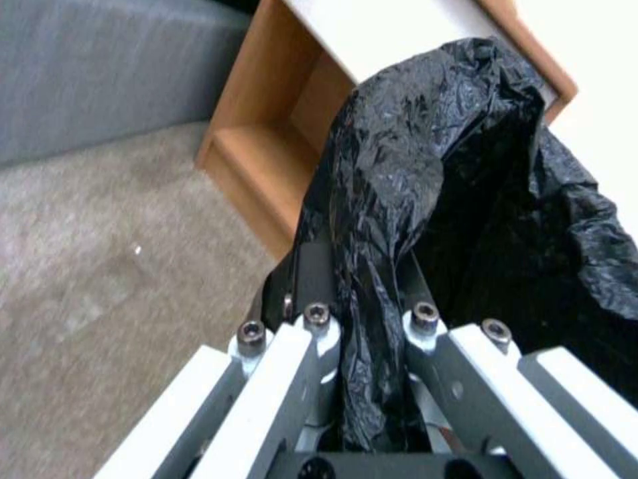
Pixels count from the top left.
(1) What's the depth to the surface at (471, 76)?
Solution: About 15.7 centimeters from the camera.
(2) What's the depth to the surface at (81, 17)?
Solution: About 34.9 centimeters from the camera.
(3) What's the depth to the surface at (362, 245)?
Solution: About 10.3 centimeters from the camera.
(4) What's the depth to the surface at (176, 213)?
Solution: About 51.7 centimeters from the camera.
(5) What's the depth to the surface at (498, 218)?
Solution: About 20.4 centimeters from the camera.
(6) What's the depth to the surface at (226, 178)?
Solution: About 60.7 centimeters from the camera.
